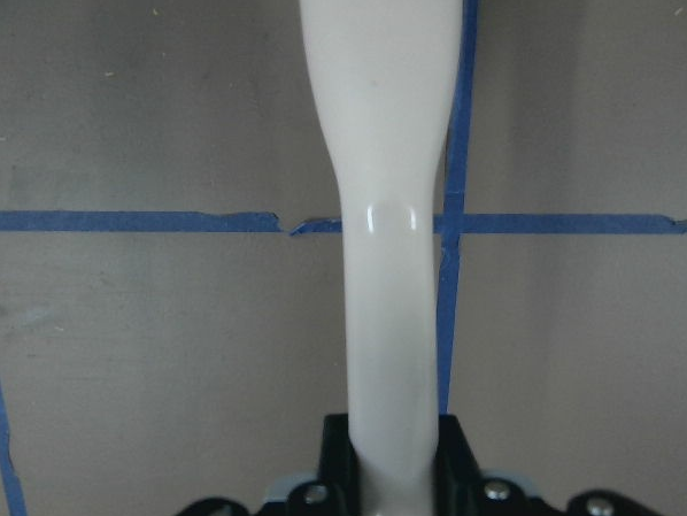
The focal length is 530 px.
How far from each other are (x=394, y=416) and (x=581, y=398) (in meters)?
0.200

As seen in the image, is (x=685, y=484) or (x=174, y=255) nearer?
(x=174, y=255)

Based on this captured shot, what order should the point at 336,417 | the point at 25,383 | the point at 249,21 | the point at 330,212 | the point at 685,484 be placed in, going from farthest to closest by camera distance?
1. the point at 685,484
2. the point at 25,383
3. the point at 330,212
4. the point at 249,21
5. the point at 336,417

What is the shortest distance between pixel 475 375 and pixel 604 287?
0.079m

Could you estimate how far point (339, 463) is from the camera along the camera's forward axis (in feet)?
0.424

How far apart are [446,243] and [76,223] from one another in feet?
0.583

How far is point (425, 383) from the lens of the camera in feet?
0.429

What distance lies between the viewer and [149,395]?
0.285 meters

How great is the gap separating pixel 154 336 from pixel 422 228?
0.191 m

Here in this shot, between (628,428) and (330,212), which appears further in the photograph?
(628,428)

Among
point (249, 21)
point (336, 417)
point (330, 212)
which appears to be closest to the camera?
point (336, 417)

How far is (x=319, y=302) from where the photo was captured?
26.9 cm

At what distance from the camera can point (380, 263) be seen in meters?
0.128

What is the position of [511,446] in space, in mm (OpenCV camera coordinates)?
(94, 105, 297)

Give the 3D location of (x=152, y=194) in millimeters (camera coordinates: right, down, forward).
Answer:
(-90, -30, 251)

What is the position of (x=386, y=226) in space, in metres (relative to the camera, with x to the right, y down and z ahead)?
(0.010, -0.007, 0.127)

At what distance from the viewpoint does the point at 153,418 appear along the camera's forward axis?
29.0 cm

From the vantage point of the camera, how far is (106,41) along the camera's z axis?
0.230m

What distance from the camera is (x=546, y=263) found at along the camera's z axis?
263 millimetres

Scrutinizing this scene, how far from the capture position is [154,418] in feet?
0.950

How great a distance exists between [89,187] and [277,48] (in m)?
0.109

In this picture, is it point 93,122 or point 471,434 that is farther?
point 471,434

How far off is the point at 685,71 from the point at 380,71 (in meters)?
0.188
